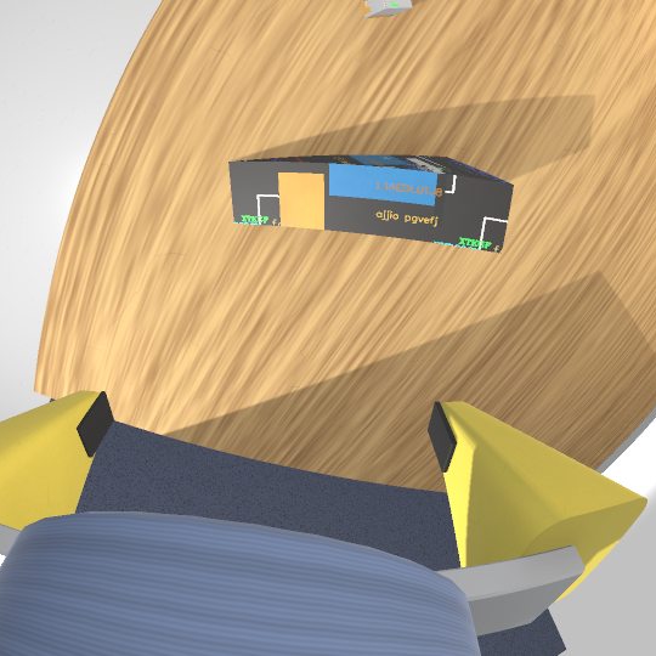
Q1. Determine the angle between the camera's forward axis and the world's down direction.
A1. 36 degrees.

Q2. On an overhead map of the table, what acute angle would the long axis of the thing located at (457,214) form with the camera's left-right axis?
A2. 1 degree.

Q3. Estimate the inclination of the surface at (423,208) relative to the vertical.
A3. 63 degrees.

